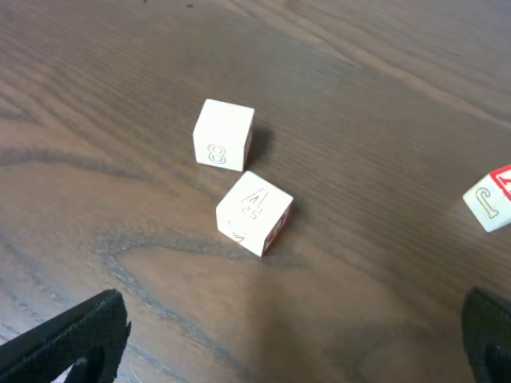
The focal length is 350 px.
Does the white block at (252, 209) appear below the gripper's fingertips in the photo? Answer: No.
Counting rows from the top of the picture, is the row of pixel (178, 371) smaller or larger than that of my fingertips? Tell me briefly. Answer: The row number is larger for pixel (178, 371).
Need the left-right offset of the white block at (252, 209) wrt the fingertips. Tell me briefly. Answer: From here, 1.9 centimetres to the left.
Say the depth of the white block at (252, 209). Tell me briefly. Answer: 17.5 centimetres from the camera.
